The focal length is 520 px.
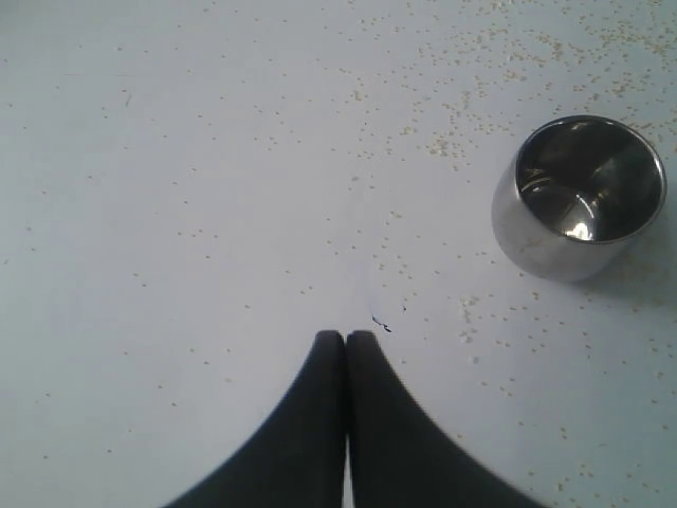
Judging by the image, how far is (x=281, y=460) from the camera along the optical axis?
69 millimetres

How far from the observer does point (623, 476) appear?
26.8 centimetres

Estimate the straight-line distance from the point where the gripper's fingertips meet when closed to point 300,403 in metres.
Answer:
0.036

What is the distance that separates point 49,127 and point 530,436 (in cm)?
38.6

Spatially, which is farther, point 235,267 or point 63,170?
point 63,170

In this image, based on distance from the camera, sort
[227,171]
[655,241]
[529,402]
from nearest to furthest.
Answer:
[529,402] < [655,241] < [227,171]

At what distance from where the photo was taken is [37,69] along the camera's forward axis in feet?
1.369

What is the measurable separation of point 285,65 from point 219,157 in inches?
3.43

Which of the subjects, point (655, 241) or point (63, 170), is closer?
point (655, 241)

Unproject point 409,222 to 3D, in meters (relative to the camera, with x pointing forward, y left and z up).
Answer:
(0.331, -0.046, 0.005)

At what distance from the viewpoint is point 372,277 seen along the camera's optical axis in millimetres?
321

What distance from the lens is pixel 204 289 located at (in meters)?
0.331

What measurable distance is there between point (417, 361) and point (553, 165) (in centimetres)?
13.4

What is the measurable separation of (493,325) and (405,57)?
19.8 cm

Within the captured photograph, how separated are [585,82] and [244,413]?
11.90 inches

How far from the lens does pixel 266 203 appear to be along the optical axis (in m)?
0.348

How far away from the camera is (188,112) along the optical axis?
0.383 meters

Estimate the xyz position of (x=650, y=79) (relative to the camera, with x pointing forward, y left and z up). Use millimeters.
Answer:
(345, -205, 99)

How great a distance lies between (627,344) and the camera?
29.1 cm

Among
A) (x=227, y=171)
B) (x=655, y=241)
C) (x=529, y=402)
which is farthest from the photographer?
(x=227, y=171)

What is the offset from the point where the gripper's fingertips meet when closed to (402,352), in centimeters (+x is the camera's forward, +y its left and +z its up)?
(18.3, -3.6, -3.9)

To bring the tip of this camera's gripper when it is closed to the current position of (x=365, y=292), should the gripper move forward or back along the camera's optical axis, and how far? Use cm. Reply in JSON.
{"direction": "forward", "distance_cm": 19.8}

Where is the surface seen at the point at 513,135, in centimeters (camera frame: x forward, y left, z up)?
(34.3, -11.5, 6.2)

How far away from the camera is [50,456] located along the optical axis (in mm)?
303

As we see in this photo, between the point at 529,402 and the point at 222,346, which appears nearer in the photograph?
the point at 529,402

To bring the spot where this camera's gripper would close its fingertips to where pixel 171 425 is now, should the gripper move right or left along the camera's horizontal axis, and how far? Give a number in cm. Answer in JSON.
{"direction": "left", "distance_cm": 9.7}

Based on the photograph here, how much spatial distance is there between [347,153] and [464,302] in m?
0.125
